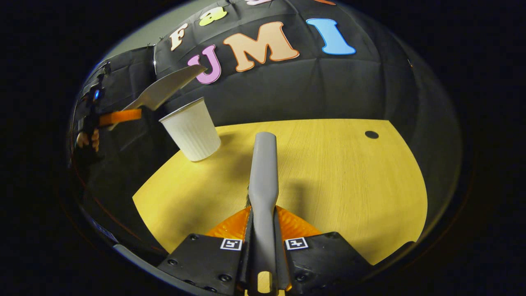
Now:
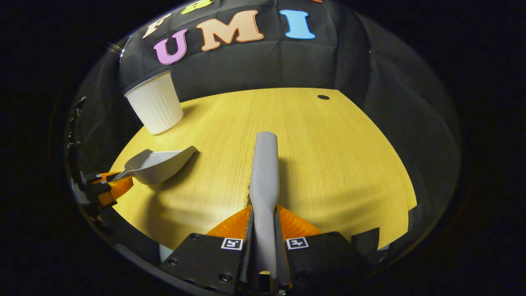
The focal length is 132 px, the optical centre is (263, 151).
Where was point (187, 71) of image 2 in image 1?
[225, 93]
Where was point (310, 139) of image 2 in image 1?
[341, 205]
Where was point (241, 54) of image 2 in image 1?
[279, 75]
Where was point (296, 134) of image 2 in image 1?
[328, 195]
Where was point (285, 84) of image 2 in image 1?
[331, 111]
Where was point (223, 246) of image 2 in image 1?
on the gripper
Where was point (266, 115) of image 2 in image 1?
[301, 162]
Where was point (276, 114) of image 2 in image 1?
[313, 162]
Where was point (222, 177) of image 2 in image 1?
hidden
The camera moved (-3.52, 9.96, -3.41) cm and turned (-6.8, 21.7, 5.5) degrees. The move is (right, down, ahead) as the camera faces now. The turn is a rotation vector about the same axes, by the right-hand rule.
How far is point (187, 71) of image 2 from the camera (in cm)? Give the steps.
Match in image 1: (225, 93)
Lens distortion: too large to triangulate
Depth by eye: about 46.9 cm
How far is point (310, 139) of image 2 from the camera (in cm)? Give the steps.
Match in image 1: (341, 205)
Lens distortion: too large to triangulate
Depth by eye: about 26.5 cm
